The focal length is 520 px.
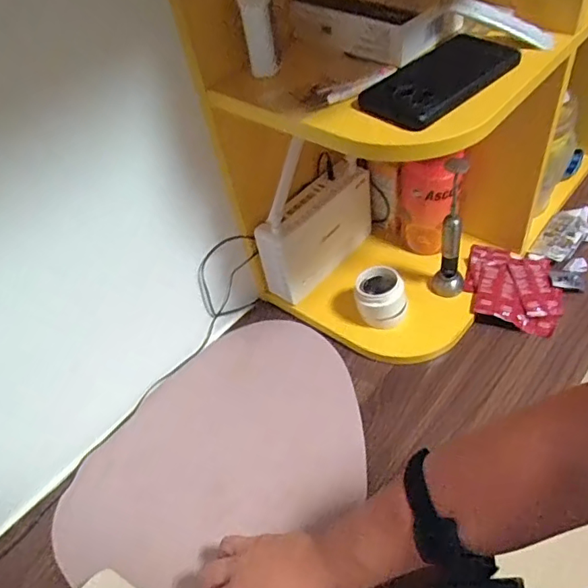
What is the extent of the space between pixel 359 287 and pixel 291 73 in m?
0.276

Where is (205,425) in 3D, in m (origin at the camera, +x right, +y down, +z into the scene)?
(-0.113, 0.172, 0.681)

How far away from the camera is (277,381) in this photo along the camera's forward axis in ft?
2.325

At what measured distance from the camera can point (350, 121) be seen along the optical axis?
485 millimetres

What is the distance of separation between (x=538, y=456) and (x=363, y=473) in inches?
12.49

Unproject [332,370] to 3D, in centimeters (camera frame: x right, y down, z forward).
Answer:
(5.4, 10.6, 70.5)

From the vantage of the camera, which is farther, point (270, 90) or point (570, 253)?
point (570, 253)

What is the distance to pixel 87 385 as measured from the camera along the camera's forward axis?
737 millimetres

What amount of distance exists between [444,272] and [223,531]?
0.449 m

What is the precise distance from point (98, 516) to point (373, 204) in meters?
0.575

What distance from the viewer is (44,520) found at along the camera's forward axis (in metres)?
0.626

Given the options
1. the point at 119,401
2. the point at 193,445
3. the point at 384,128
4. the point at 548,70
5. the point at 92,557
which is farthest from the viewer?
the point at 119,401

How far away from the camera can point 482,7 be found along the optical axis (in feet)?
1.750

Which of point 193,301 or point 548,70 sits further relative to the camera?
point 193,301

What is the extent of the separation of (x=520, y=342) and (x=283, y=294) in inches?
13.38

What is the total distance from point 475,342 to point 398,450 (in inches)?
7.35

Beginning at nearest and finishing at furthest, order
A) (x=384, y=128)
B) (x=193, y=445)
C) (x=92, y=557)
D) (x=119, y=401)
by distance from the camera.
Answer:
(x=384, y=128), (x=92, y=557), (x=193, y=445), (x=119, y=401)

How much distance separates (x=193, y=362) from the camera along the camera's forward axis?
74.1 cm

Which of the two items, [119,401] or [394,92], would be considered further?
[119,401]

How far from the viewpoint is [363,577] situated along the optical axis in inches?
16.43

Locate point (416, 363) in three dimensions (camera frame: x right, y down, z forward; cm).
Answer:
(16.6, 9.5, 68.8)

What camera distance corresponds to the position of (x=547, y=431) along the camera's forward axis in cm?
32.6

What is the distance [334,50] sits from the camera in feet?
1.865
